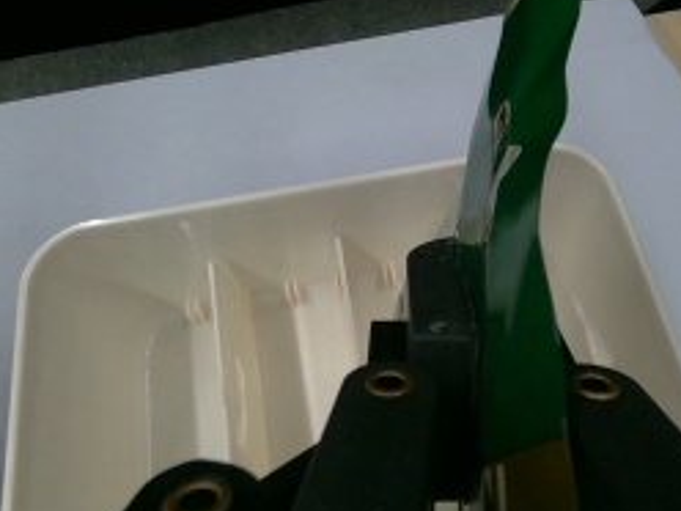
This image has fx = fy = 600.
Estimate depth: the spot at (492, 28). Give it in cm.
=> Approx. 40.5 centimeters.
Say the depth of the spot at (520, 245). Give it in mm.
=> Approx. 75 millimeters.
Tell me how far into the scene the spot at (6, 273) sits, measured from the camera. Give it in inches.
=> Approx. 13.7 inches.
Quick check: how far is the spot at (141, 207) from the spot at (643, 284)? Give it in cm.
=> Approx. 27.4 centimeters.
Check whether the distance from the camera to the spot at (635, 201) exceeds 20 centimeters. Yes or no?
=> Yes.
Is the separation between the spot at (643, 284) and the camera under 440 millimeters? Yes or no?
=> Yes.
